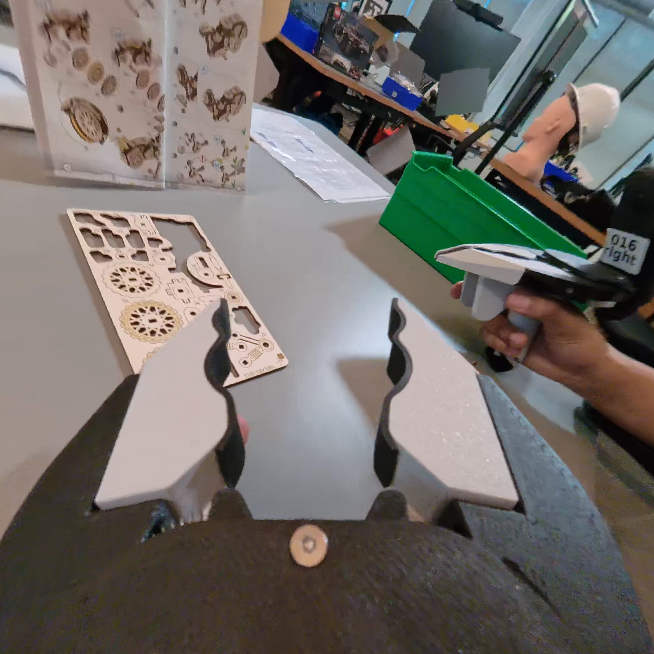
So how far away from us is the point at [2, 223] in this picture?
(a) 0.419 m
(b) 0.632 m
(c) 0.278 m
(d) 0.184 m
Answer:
d
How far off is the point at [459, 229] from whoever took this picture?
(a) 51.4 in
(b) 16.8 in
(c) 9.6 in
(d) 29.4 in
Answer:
b
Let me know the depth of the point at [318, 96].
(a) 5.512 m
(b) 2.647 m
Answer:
b
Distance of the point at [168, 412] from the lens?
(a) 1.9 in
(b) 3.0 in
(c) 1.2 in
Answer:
b
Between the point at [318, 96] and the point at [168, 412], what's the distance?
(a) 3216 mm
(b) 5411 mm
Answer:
a
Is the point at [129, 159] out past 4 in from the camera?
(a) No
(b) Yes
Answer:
b
